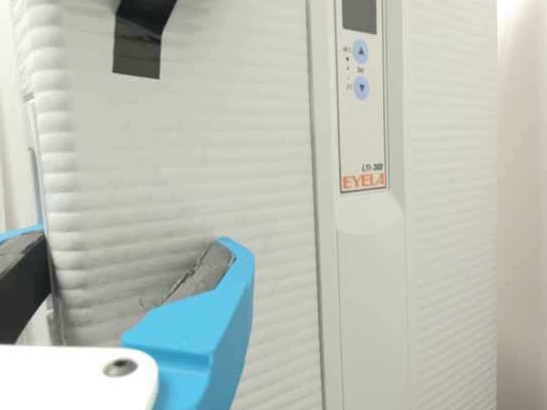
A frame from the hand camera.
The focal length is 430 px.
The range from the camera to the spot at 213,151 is 0.162 meters.
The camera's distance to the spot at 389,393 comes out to 0.231 meters.
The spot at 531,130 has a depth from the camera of 0.324 meters.
